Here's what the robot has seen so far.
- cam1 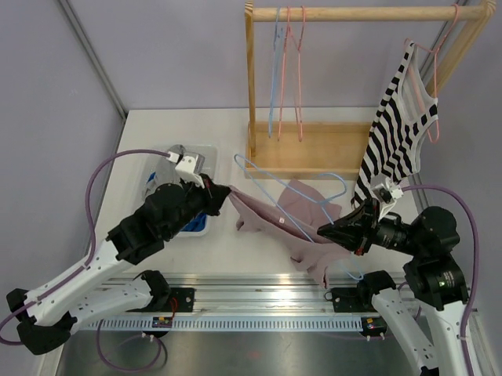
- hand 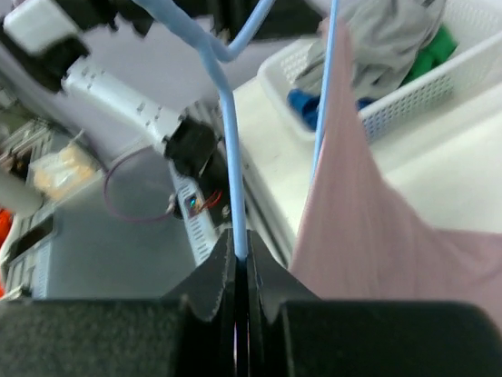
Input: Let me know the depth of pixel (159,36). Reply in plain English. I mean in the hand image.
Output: Around 77.3 cm.
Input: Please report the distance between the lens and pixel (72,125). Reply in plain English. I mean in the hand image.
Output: Around 82.1 cm.
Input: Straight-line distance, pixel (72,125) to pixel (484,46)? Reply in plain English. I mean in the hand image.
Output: That's roughly 80.8 cm.
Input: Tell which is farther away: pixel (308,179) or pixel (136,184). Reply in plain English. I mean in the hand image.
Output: Pixel (136,184) is farther.
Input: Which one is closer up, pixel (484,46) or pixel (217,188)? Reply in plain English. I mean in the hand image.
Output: Pixel (484,46), by the look of it.
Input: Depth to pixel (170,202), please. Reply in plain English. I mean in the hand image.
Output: 71.2 cm.
